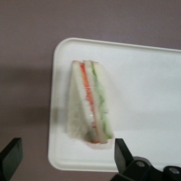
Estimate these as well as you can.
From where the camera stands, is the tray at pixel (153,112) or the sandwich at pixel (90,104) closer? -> the sandwich
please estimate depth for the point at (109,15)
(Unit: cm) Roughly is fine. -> about 29 cm
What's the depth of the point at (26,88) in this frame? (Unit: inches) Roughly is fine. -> about 12 in
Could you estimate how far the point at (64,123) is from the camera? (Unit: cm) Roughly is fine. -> about 32 cm
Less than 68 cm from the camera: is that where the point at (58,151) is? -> yes
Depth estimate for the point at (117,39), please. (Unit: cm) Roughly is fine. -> about 30 cm
